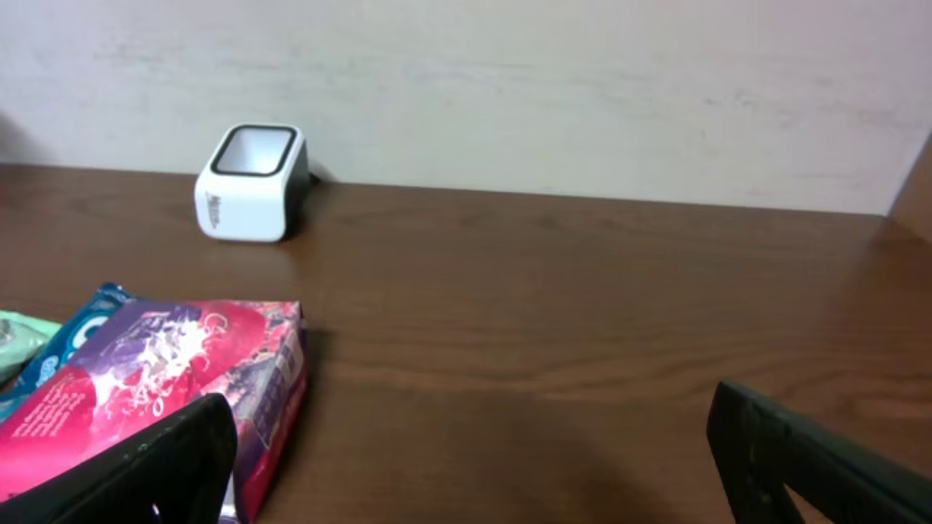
The gripper must shift which way to line up with the Oreo packet at (111,296), left or right?
Left.
How far does the hand have to reach forward to get level with the Oreo packet at (111,296)?
~0.222 m.
